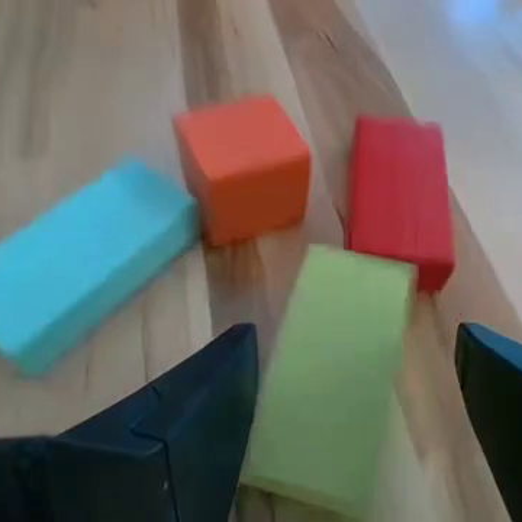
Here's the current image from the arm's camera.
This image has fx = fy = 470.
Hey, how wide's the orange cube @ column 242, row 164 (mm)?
36 mm
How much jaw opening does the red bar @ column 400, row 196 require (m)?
0.031 m
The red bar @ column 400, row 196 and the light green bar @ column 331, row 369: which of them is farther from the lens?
The red bar
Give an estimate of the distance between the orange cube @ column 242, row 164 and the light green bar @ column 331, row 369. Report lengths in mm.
58 mm
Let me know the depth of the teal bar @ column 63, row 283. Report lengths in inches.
4.5 in
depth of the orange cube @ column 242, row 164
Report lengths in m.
0.124 m
